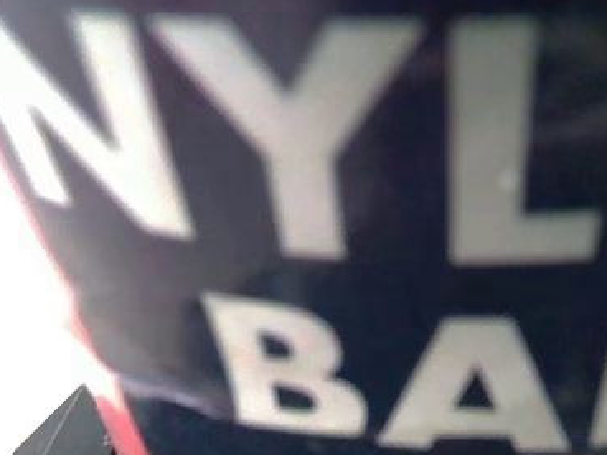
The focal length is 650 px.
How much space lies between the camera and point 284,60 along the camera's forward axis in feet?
0.12

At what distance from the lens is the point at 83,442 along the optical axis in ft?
0.22

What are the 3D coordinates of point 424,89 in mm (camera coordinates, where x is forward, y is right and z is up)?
(37, 7, 8)

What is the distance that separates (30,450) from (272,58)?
50 millimetres

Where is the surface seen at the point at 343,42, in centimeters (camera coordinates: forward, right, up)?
(3.7, 0.2, 1.0)

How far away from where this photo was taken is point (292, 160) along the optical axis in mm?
40

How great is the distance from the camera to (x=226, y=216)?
4.4cm

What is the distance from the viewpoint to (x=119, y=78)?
41 millimetres

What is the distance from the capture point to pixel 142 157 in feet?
0.14

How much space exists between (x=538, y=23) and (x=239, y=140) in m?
0.02

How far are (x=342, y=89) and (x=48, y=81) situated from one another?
19 millimetres

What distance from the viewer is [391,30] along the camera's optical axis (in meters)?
0.04

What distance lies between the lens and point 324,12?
0.119ft

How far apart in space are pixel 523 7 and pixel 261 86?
0.01 metres

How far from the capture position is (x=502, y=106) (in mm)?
36

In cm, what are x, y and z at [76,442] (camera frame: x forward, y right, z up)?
(6.7, -2.2, -2.1)
